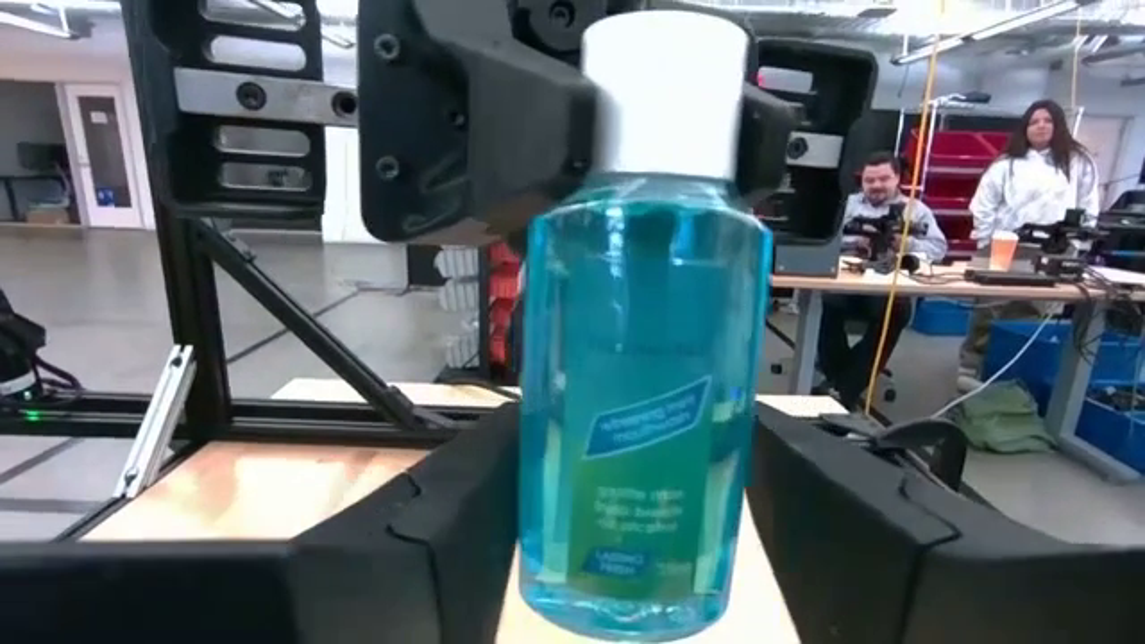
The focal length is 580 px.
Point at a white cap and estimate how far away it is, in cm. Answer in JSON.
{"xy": [662, 56], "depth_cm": 8.3}
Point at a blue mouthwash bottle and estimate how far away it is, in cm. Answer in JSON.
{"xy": [650, 251], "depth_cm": 8.2}
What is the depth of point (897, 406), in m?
2.770
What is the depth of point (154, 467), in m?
0.539
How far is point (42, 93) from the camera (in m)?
4.495
